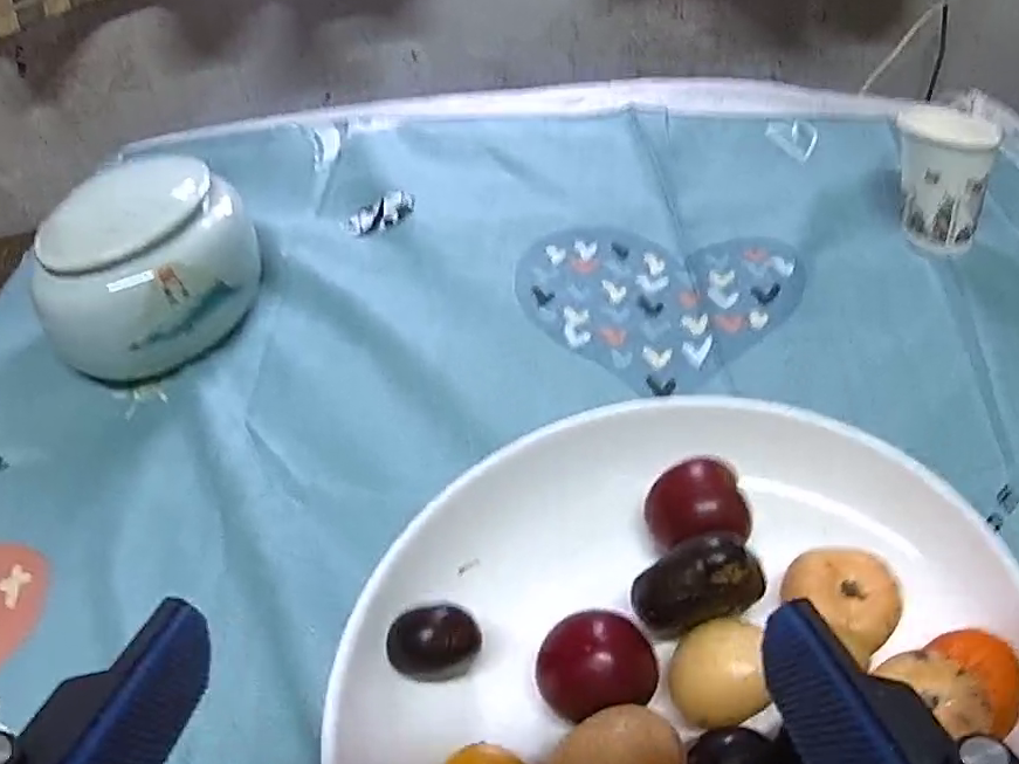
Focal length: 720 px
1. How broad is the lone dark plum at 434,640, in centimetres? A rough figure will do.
3
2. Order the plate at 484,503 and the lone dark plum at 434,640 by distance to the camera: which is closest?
lone dark plum
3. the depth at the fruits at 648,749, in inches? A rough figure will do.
7
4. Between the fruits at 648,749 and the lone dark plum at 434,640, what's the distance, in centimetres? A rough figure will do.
8
